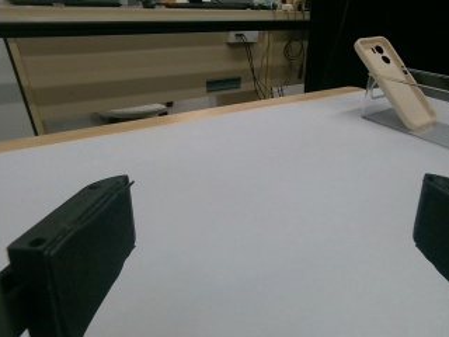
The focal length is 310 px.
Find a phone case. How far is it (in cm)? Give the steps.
Pixel: (375, 51)
Opposite edges: (366, 38), (426, 127)
Span in the image = sqrt((426 - 366)**2 + (127 - 38)**2) = 107 px
Physical span ~ 17.7 cm
Distance = focal length * physical span / span in the image = 310 * 17.7 / 107 = 51.3 cm
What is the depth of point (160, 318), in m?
0.182
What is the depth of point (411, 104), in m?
0.464
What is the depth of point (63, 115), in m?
1.341
